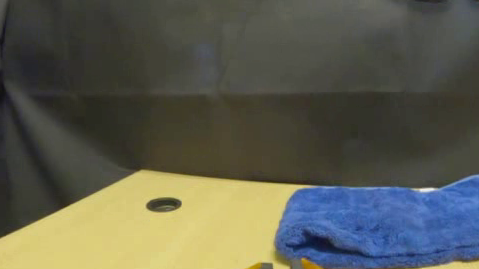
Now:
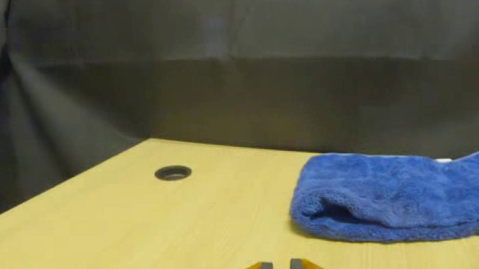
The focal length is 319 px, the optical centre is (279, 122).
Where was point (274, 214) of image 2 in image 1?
[259, 245]
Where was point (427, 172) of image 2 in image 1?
[408, 203]
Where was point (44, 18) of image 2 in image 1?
[38, 47]
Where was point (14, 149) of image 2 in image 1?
[9, 176]
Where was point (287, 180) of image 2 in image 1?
[272, 213]
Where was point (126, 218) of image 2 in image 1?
[119, 248]
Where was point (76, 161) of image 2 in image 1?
[70, 190]
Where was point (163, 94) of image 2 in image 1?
[153, 126]
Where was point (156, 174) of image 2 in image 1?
[147, 205]
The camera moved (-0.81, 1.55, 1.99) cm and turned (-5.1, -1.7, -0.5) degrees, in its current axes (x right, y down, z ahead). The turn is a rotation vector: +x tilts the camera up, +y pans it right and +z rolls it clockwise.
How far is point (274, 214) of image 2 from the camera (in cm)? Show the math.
Match in image 1: (259, 245)
Lens distortion: too large to triangulate
Estimated depth ≈ 35.5 cm
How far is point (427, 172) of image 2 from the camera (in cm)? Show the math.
Match in image 1: (408, 203)
Lens distortion: too large to triangulate
Estimated depth ≈ 38.1 cm
